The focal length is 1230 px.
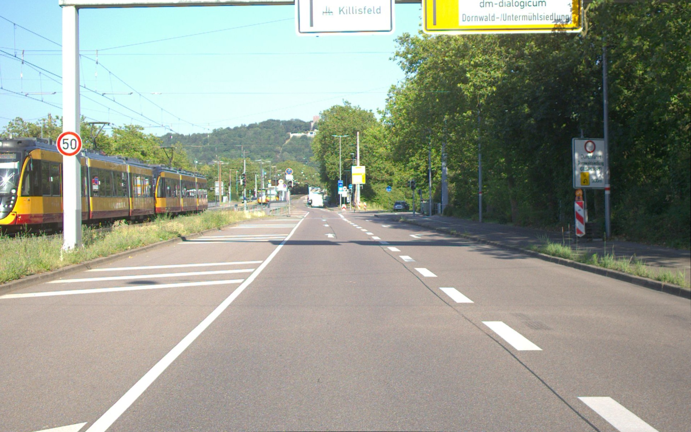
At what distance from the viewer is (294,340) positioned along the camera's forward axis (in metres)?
13.1

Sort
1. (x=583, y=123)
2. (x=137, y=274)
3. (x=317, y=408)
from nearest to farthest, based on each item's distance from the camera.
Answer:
(x=317, y=408)
(x=137, y=274)
(x=583, y=123)

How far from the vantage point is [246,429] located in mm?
8046

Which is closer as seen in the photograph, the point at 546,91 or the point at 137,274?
the point at 137,274

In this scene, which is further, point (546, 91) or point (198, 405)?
point (546, 91)

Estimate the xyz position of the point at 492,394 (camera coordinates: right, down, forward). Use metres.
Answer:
(1.15, 1.39, 9.46)

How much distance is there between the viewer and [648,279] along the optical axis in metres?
22.5

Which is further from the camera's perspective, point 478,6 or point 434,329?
point 478,6

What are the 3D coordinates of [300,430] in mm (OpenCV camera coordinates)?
(-278, 1411, 7999)

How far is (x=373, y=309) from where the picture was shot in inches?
663

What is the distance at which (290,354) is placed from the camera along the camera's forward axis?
1189 centimetres

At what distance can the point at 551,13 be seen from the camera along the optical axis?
28206 mm

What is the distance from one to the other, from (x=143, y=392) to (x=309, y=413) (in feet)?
5.04

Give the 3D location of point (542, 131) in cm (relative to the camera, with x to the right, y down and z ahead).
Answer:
(763, -303, 4725)

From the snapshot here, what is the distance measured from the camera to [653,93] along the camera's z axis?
126 feet

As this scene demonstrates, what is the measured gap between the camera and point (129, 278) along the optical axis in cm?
2225

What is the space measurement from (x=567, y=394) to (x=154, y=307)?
8347 mm

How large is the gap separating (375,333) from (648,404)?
5.14 meters

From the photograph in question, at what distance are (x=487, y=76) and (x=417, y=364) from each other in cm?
3603

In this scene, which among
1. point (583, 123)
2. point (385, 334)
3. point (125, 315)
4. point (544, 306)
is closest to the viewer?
point (385, 334)

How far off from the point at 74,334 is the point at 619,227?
92.9ft

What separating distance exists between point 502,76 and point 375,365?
120 feet

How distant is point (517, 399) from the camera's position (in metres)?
9.32
